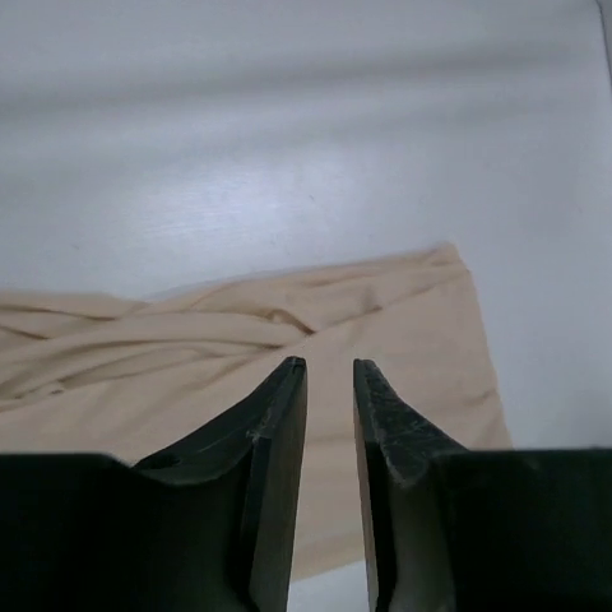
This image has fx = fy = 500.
The lateral offset of the cloth at column 119, row 376 from the gripper fingertips is 14.4 centimetres left.
The z-distance from the camera to the cloth at column 119, row 376 is 32.5 centimetres.
